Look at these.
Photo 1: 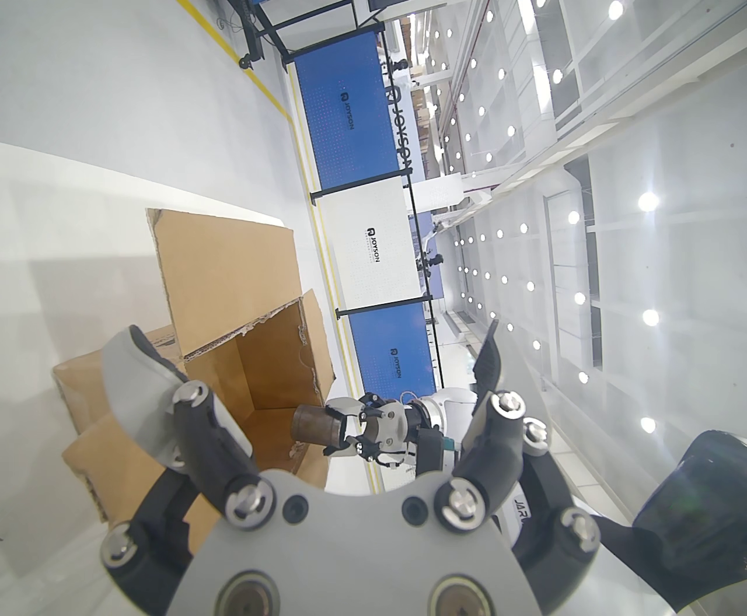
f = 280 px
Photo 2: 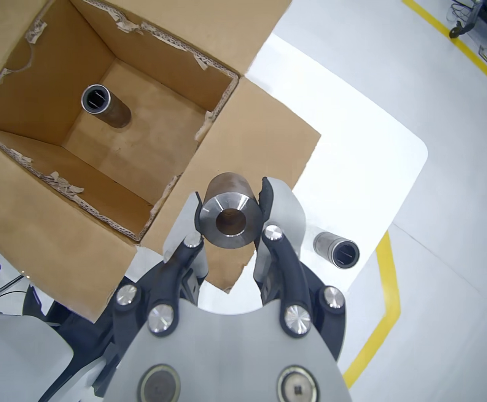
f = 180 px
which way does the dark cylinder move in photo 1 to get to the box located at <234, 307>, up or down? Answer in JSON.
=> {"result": "up"}
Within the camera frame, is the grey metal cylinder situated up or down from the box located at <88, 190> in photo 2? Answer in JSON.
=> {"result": "up"}
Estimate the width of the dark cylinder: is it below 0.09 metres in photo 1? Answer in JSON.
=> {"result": true}
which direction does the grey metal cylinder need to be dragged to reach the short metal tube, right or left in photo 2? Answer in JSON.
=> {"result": "right"}
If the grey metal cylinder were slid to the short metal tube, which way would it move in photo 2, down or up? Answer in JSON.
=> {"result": "down"}
